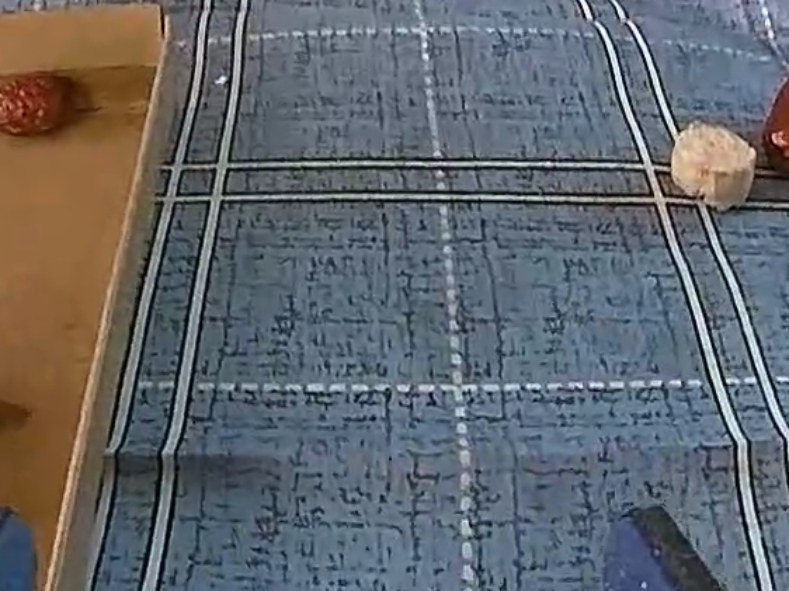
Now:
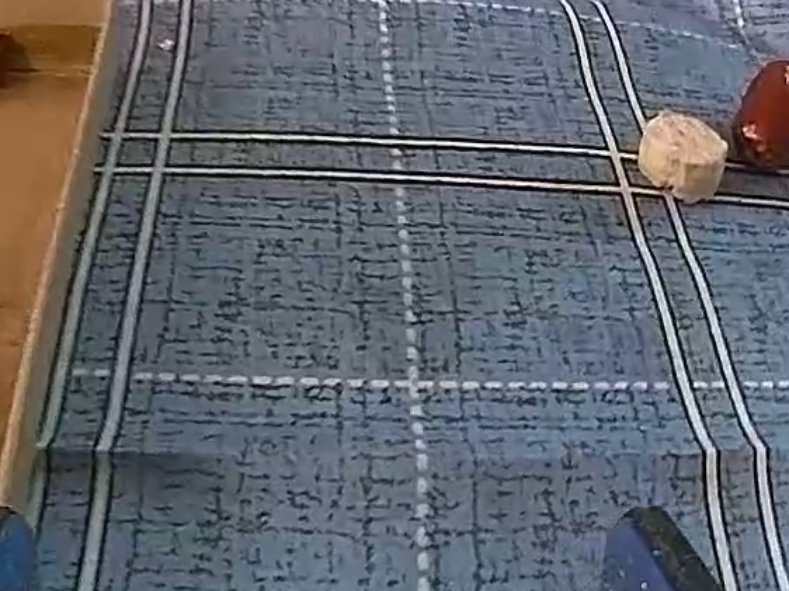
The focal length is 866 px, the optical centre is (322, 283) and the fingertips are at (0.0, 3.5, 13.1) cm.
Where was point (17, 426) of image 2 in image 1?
[86, 434]
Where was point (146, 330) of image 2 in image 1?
[207, 345]
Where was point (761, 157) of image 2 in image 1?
out of view
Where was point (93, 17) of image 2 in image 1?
[150, 57]
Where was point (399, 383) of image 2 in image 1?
[444, 387]
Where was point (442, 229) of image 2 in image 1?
[484, 243]
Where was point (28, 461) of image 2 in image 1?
[97, 466]
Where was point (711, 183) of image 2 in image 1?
[741, 189]
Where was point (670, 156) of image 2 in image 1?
[700, 165]
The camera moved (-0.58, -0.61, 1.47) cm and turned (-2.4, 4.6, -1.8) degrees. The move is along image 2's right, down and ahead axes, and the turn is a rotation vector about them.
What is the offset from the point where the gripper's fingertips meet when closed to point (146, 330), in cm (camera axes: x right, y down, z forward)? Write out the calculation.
Match in image 1: (207, 345)
Lens distortion: small
Without the rotation = (207, 345) rotated by (2.4, -4.6, 1.8) degrees = (134, 304)
Shift in y = 304 - 330 = -26 px
Pixels from centre = 304 - 283 = 21 px
Depth = (focal length * move down - pixels from centre * move ahead) / shift = (866 * (-0.61) - 21 * 1.47) / (-26) = (-528.26 - 30.87) / (-26) = -559.13 / (-26) = 21.5 cm
Right of the camera = (x - centre x) * depth / focal length = (146 - 322) * 21.5 / 866 = -4.4 cm
Down from the camera = (y - centre y) * depth / focal length = (330 - 283) * 21.5 / 866 = 1.2 cm
From the fingertips = (right, down, depth) - fingertips = (-4.4, 1.2, 21.5) - (0.0, 3.5, 13.1) = (-4.4, -2.3, 8.4) cm
Would closing now pinch that exact spot? no
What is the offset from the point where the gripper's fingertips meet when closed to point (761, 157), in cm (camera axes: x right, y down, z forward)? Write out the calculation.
Match in image 1: out of view, so can't triangulate
Estimated depth ~ 25.3 cm
Right of the camera ~ 14.2 cm
Down from the camera ~ -4.1 cm
From the fingertips = (right, down, depth) - fingertips = (14.2, -4.1, 25.3) - (0.0, 3.5, 13.1) = (14.2, -7.6, 12.2) cm
Would closing now pinch that exact spot? no
